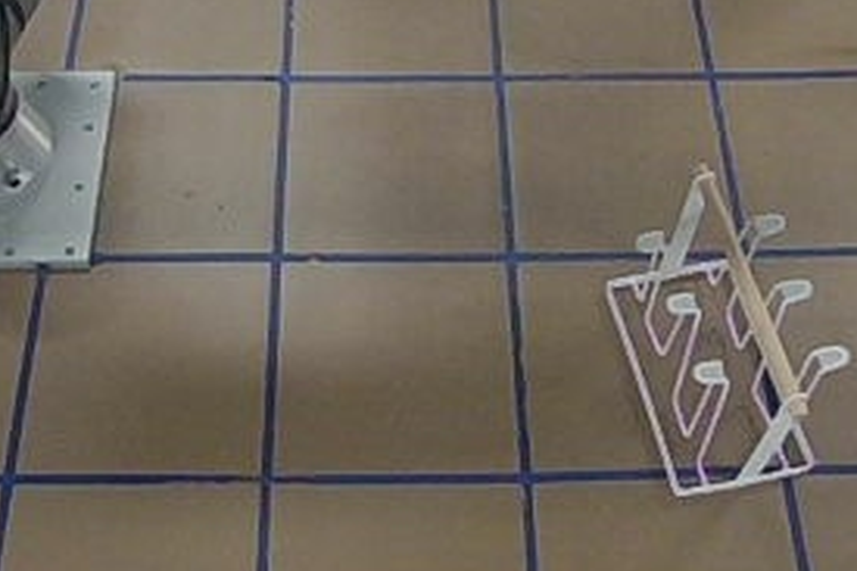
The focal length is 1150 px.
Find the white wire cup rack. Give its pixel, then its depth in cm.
(712, 382), 94.7 cm
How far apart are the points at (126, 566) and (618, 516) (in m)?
0.445
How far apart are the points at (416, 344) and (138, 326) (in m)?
0.277
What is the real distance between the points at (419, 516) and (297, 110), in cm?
48.6
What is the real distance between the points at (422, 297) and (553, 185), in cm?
19.6
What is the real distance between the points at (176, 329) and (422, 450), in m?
0.277
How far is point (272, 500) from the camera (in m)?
1.053
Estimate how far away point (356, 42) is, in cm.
132.6
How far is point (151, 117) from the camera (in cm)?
127.3
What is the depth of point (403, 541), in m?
1.033
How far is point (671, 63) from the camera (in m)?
1.307
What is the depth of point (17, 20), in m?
1.099
